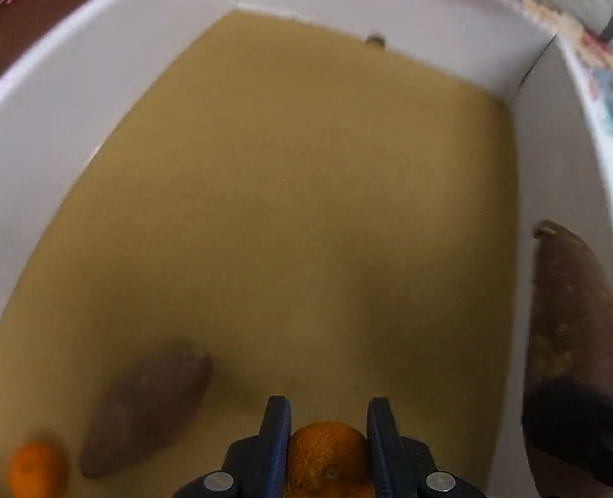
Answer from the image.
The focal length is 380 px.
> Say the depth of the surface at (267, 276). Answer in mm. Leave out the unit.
205
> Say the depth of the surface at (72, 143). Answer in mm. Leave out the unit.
195
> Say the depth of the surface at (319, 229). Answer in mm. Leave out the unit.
223
